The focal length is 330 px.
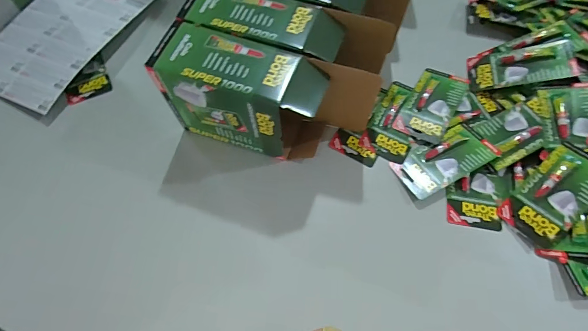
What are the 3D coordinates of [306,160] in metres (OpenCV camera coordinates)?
(0.022, -0.009, 0.571)

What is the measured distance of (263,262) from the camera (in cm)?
54.9

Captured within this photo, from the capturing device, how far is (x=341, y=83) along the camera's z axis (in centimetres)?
47.8

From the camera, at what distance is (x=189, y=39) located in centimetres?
46.0

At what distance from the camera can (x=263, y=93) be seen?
0.42 metres

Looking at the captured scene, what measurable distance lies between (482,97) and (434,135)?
14.1 cm

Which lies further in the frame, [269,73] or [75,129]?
[75,129]

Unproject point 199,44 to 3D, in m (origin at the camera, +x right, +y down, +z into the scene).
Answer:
(-0.130, -0.166, 0.457)

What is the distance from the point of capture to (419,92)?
626 millimetres

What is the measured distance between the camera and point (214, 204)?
0.57m

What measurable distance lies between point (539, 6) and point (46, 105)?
983mm

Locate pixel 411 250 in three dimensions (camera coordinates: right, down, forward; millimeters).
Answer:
(190, 137, 535)

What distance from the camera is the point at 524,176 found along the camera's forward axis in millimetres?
543

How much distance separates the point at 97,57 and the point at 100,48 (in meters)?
0.02

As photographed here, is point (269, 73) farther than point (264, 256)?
No

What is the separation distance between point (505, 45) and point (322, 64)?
1.410ft

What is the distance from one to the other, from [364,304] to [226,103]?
1.239 ft

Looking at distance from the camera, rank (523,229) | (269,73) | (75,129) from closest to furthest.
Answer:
(269,73)
(523,229)
(75,129)

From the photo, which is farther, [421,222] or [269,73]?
[421,222]

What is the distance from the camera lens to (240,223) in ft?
1.87

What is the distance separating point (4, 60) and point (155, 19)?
287 millimetres

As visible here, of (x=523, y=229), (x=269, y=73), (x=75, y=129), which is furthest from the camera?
(x=75, y=129)

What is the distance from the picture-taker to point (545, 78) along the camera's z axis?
1.906ft
